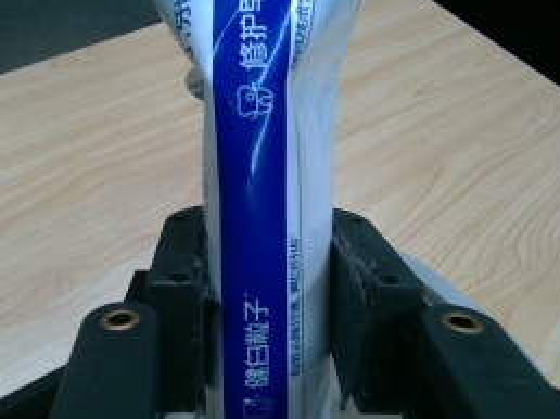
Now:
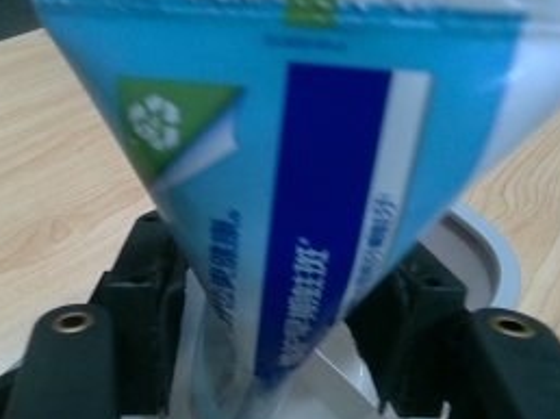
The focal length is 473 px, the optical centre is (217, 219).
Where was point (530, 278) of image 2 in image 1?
[542, 341]
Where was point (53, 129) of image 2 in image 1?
[59, 170]
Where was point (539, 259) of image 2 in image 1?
[551, 320]
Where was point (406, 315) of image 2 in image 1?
on the gripper
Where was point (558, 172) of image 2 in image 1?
out of view
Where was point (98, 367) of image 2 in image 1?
on the gripper
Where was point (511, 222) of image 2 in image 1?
[523, 279]
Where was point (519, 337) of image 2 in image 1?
on the gripper
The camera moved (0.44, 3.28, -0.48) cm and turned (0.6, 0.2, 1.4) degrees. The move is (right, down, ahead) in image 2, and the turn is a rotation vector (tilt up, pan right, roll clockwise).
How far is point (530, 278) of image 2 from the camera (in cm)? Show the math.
Match in image 1: (542, 341)
Lens distortion: small
With the camera's turn undone = (542, 341) rotated by (-0.6, -0.2, -1.4) degrees = (543, 338)
Parallax in y = 338 − 278 = 60 px
Pixels from centre = 338 − 219 = 119 px
Depth = (focal length × move down − pixels from centre × move ahead) / parallax = (473 × 3.28 − 119 × (-0.48)) / 60 = (1551.44 − (-57.12)) / 60 = 1608.56 / 60 = 26.8 cm
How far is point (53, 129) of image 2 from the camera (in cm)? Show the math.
Match in image 1: (59, 170)
Lens distortion: small
With the camera's turn undone = (59, 170) rotated by (-0.6, -0.2, -1.4) degrees = (56, 179)
Parallax in y = 179 − 129 = 50 px
Pixels from centre = 179 − 219 = -40 px
Depth = (focal length × move down − pixels from centre × move ahead) / parallax = (473 × 3.28 − (-40) × (-0.48)) / 50 = (1551.44 − 19.2) / 50 = 1532.24 / 50 = 30.6 cm
